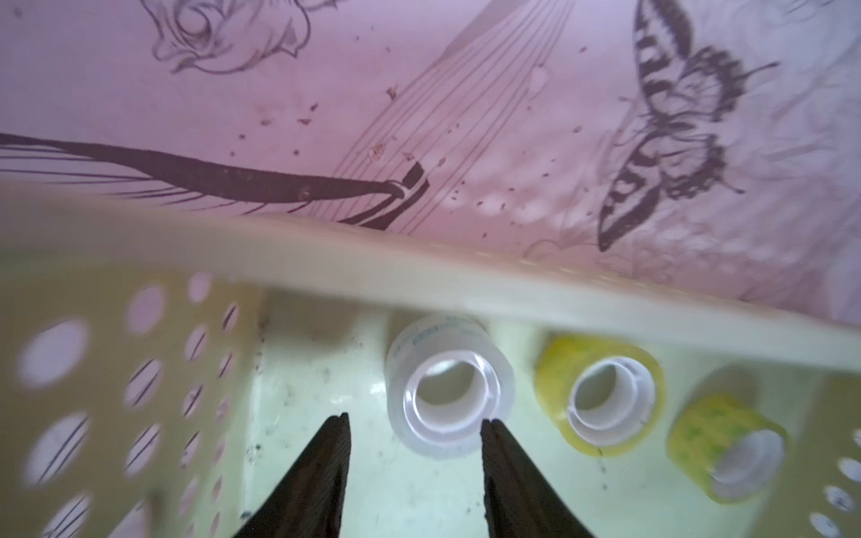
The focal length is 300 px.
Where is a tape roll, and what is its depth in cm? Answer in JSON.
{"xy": [602, 428], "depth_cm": 12.7}
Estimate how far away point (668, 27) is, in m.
0.106
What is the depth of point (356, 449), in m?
0.125
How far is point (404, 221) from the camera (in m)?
0.109
